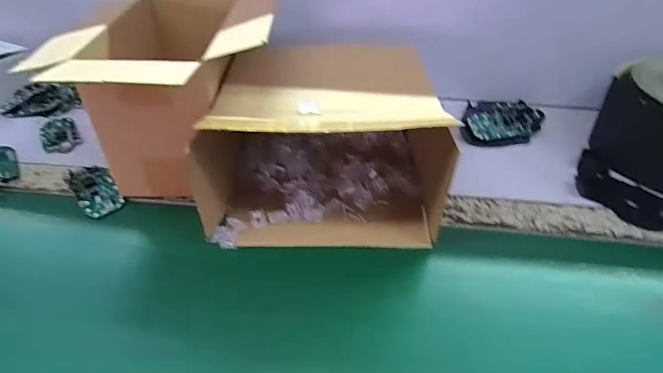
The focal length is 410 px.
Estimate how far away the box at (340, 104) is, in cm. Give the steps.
Edges: (187, 155), (459, 153)
Real size ≈ 31.4 cm
Apparent size = √((459 − 187)² + (155 − 153)²) = 272 px
Depth = focal length × real size / apparent size = 410 × 31.4 / 272 = 47.3 cm
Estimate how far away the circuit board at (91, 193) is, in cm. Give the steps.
Edges: (80, 167), (108, 215)
Real size ≈ 6.7 cm
Apparent size = √((108 − 80)² + (215 − 167)²) = 56 px
Depth = focal length × real size / apparent size = 410 × 6.7 / 56 = 49.1 cm
